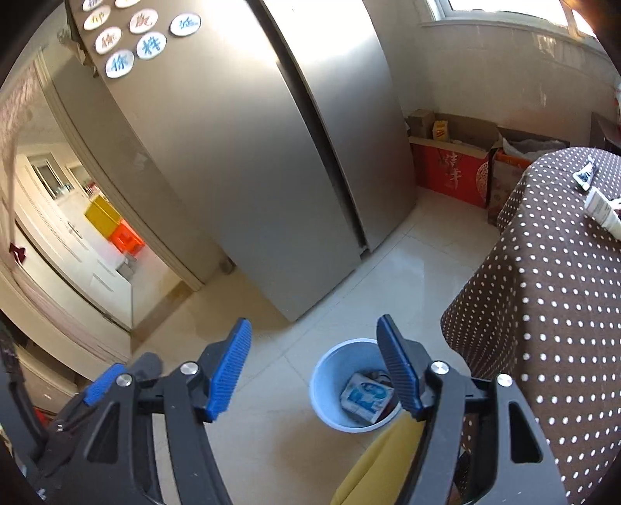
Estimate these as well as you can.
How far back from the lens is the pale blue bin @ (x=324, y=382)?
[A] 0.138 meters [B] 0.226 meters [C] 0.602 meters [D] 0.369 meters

[C] 0.602 meters

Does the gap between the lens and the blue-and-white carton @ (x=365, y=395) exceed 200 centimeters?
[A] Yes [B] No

[B] No

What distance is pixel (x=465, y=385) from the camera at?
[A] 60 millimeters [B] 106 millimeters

[A] 60 millimeters

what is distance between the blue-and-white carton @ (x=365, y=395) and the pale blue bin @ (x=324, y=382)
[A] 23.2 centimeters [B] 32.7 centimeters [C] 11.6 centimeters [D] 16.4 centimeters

[D] 16.4 centimeters

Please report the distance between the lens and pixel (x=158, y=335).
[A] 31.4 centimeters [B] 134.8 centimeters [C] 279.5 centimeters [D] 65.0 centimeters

[B] 134.8 centimeters

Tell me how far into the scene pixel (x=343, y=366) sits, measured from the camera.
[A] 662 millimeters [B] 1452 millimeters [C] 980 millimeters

[A] 662 millimeters

